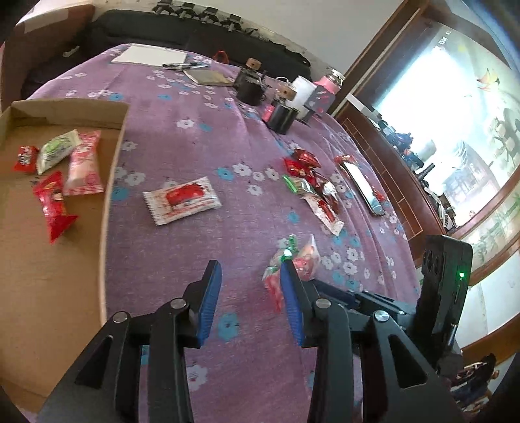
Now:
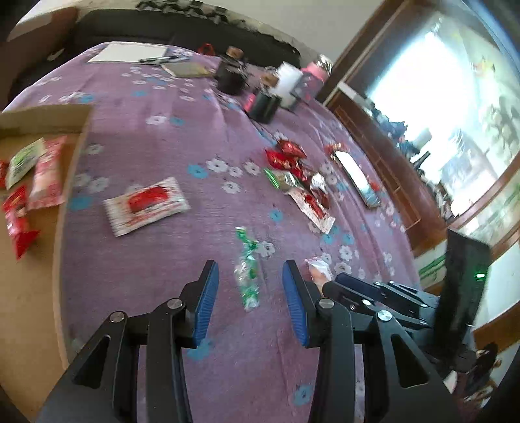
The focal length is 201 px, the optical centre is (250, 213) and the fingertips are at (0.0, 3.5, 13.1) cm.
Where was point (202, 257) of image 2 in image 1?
[230, 249]
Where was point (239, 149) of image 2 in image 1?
[260, 156]
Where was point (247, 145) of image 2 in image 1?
[267, 153]
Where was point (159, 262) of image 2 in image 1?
[195, 252]
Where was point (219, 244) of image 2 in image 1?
[246, 238]
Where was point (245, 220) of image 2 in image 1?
[267, 219]
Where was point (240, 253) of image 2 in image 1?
[263, 247]
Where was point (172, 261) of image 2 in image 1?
[206, 251]
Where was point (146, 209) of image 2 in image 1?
[183, 203]
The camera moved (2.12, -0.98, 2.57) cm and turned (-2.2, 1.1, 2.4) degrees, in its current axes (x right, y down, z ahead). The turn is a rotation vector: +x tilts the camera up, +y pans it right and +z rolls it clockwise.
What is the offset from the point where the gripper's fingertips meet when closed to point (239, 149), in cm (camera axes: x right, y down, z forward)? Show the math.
Match in image 1: (260, 156)
Lens distortion: small
Corrected for the turn = (260, 156) rotated by (2.2, -1.1, -2.4) degrees = (254, 147)
Shift in x = 254 − 239 = 15 px
Pixels from centre = 254 − 250 = 4 px
Depth = (focal length × move right − pixels from centre × move ahead) ÷ shift = (201 × 2.12 − 4 × 2.57) ÷ 15 = (426.12 − 10.28) ÷ 15 = 415.84 ÷ 15 = 27.7 cm
Right of the camera ≈ -1.6 cm
Down from the camera ≈ -9.2 cm
From the fingertips = (right, down, depth) − fingertips = (-1.6, -9.2, 27.7) − (0.0, 3.5, 13.1) = (-1.6, -12.7, 14.6) cm
Between the fingers? no
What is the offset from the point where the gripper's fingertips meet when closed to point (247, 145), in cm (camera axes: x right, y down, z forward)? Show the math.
Match in image 1: (267, 153)
Lens distortion: small
Corrected for the turn = (267, 153) rotated by (2.2, -1.1, -2.4) degrees = (261, 144)
Shift in x = 261 − 247 = 14 px
Pixels from centre = 261 − 250 = 11 px
Depth = (focal length × move right − pixels from centre × move ahead) ÷ shift = (201 × 2.12 − 11 × 2.57) ÷ 14 = (426.12 − 28.27) ÷ 14 = 397.85 ÷ 14 = 28.4 cm
Right of the camera ≈ -0.4 cm
Down from the camera ≈ -10.0 cm
From the fingertips = (right, down, depth) − fingertips = (-0.4, -10.0, 28.4) − (0.0, 3.5, 13.1) = (-0.4, -13.5, 15.3) cm
Between the fingers? no
